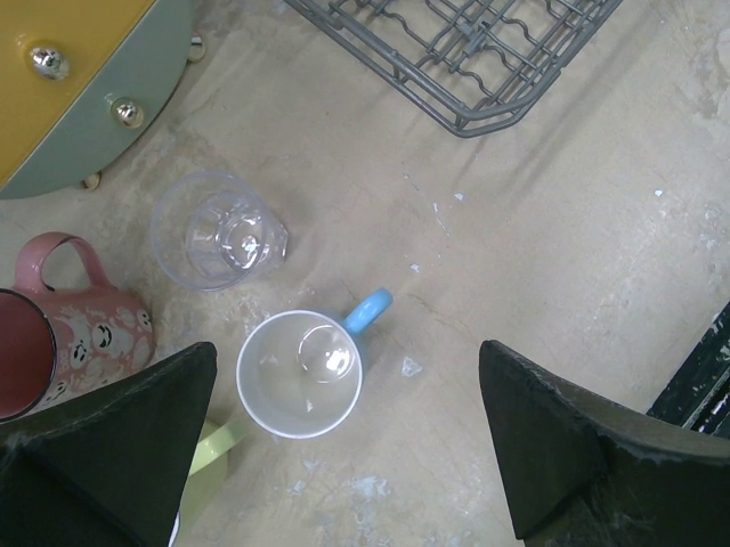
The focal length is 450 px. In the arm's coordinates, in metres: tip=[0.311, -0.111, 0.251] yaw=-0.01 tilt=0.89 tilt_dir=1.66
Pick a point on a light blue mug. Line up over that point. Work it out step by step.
Light blue mug: pixel (300, 370)
Going straight down, the gripper lands at: (391, 321)
Error right in the picture ≈ -0.079 m
Error up in the picture ≈ -0.043 m
Picture right, in the arm's axes = (cos(yaw), sin(yaw)) = (cos(-0.01), sin(-0.01)) = (1.000, -0.010)
Picture up, in the arm's axes = (-sin(yaw), cos(yaw)) = (0.010, 1.000)
Move = error right × picture right + error up × picture up = -0.079 × (1.000, -0.010) + (-0.043) × (0.010, 1.000) = (-0.079, -0.042) m
New position = tip + move = (0.311, -0.111) + (-0.079, -0.042) = (0.232, -0.153) m
Length of the move = √((-0.079)² + (-0.042)²) = 0.089 m
Lined up before moving (within 0.02 m)? 0.089 ≥ 0.02, so no
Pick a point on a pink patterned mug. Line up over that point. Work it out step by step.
Pink patterned mug: pixel (70, 342)
Going straight down, the gripper lands at: (391, 321)
Error right in the picture ≈ -0.208 m
Error up in the picture ≈ -0.011 m
Picture right, in the arm's axes = (cos(yaw), sin(yaw)) = (cos(-0.01), sin(-0.01)) = (1.000, -0.010)
Picture up, in the arm's axes = (-sin(yaw), cos(yaw)) = (0.010, 1.000)
Move = error right × picture right + error up × picture up = -0.208 × (1.000, -0.010) + (-0.011) × (0.010, 1.000) = (-0.208, -0.009) m
New position = tip + move = (0.311, -0.111) + (-0.208, -0.009) = (0.103, -0.120) m
Length of the move = √((-0.208)² + (-0.009)²) = 0.208 m
Lined up before moving (within 0.02 m)? 0.208 ≥ 0.02, so no
